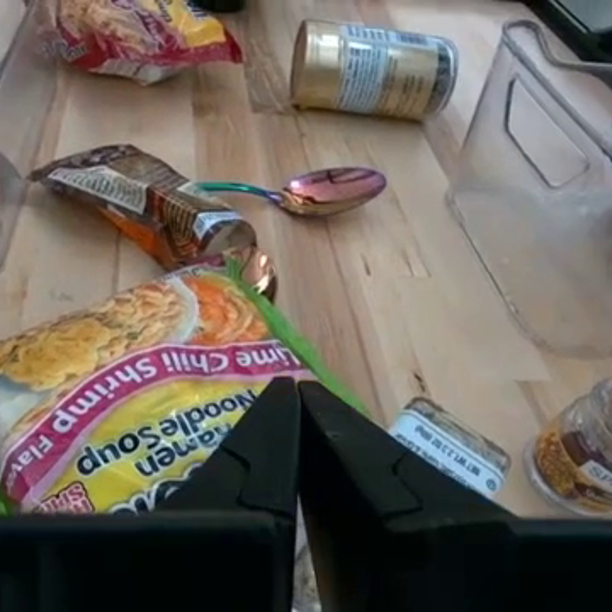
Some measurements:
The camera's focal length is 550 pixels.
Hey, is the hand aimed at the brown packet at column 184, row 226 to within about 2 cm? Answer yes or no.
no
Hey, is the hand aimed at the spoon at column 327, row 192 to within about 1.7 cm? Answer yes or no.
no
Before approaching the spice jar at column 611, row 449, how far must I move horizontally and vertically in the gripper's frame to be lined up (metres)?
right: 0.126 m, then down: 0.066 m
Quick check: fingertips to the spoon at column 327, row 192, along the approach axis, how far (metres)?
0.233 m
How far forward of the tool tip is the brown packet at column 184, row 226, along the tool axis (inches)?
6.9 in
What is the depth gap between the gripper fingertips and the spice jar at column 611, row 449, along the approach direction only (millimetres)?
78 mm
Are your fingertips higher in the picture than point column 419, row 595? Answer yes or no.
yes
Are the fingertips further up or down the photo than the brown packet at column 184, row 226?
down
